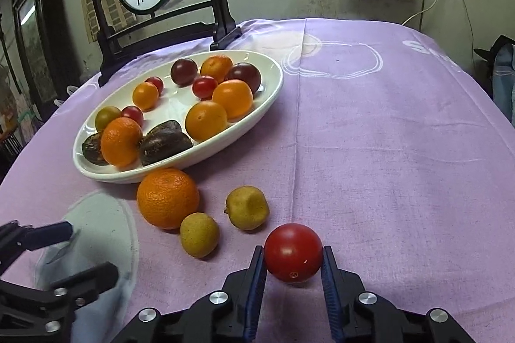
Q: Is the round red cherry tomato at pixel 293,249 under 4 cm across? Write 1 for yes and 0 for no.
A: 1
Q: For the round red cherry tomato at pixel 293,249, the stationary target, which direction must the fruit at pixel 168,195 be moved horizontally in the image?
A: right
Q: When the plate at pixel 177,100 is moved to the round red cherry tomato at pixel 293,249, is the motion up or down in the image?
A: down
